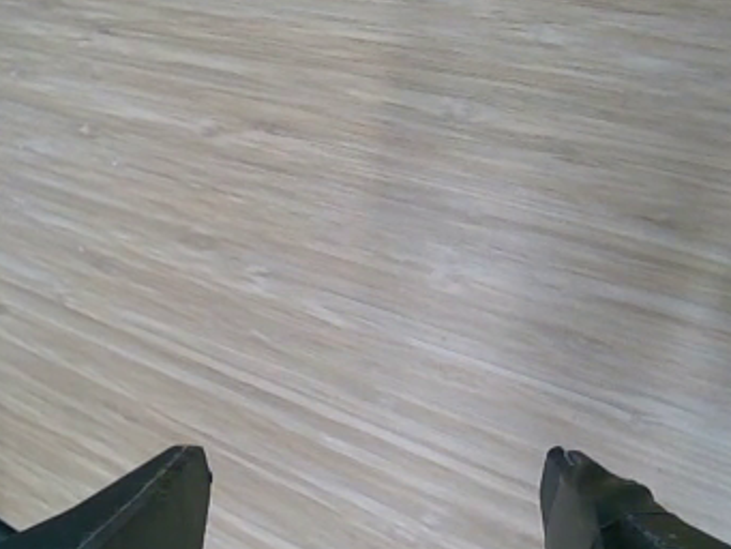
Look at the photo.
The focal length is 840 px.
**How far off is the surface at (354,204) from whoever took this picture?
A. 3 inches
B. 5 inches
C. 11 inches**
C

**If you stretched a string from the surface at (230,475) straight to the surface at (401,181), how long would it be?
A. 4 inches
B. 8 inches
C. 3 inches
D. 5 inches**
D

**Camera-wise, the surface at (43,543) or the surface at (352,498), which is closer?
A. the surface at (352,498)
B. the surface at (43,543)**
B

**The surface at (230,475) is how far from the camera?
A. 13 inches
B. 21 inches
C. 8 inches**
A

